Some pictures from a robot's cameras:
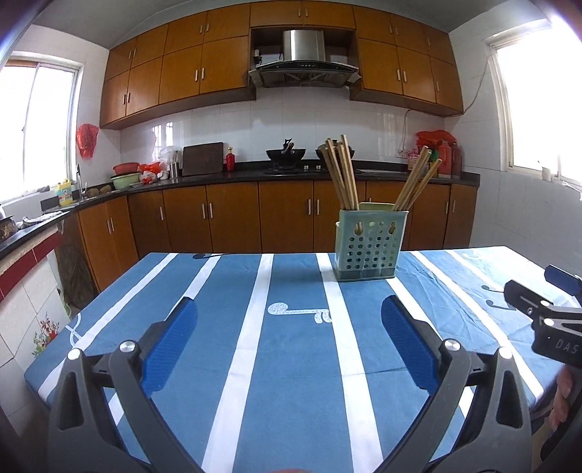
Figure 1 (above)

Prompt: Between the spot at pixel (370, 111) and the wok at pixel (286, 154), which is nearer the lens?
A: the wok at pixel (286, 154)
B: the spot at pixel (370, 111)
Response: A

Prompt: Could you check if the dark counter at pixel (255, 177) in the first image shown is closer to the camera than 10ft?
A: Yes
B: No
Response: A

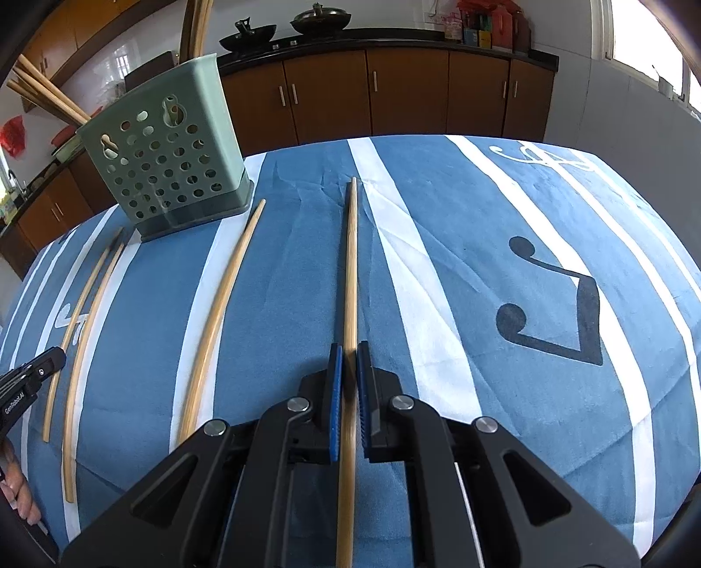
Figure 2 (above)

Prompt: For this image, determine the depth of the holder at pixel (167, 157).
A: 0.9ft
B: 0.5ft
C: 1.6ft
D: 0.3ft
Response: B

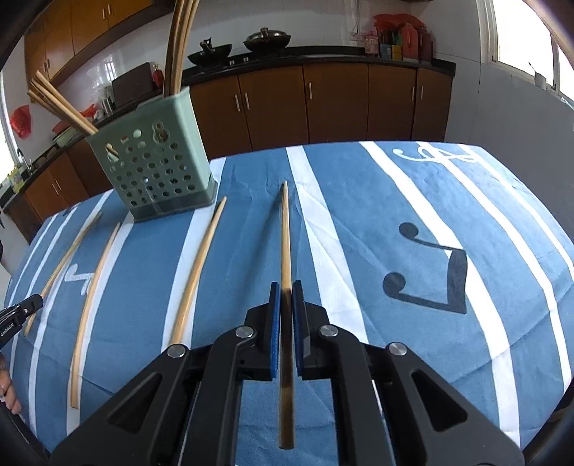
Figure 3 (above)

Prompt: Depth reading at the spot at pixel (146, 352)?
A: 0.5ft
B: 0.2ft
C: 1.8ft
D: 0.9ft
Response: A

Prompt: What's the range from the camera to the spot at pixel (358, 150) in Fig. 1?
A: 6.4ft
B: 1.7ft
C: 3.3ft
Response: A

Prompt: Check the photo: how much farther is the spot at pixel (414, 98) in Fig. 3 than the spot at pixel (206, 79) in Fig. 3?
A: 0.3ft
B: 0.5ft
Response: B

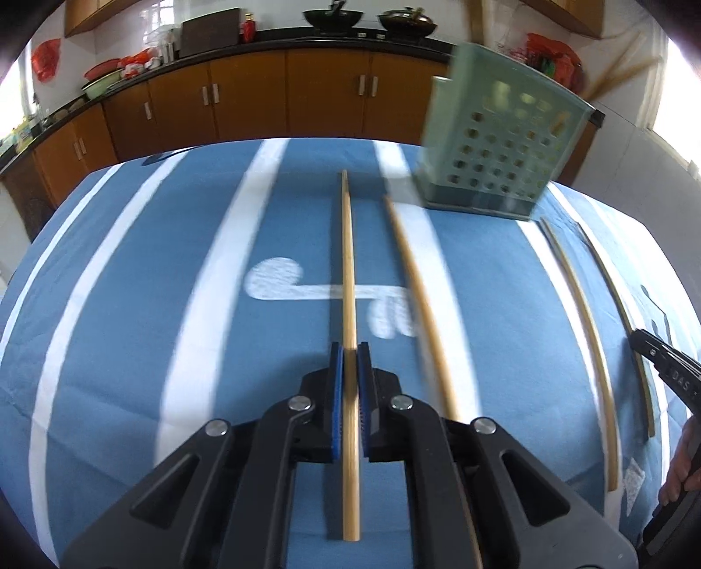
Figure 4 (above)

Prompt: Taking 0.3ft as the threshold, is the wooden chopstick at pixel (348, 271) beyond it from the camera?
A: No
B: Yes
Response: B

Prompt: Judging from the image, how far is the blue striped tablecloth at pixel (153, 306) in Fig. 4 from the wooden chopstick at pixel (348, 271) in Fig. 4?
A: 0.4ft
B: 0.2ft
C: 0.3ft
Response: A

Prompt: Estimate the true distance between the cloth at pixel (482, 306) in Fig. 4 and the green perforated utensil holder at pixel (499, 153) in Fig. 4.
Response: 0.4ft.

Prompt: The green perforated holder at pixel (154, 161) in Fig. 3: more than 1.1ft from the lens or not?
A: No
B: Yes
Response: A

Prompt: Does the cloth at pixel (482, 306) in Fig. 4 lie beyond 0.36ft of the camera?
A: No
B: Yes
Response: B

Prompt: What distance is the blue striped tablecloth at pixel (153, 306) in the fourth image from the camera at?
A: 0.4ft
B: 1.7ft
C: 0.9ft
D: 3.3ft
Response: A

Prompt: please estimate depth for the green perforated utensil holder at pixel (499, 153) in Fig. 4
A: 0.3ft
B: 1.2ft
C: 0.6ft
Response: C

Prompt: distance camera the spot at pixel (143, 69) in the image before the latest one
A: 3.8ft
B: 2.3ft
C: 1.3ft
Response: A

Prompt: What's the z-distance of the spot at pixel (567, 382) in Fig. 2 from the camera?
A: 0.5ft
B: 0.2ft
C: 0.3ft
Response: C

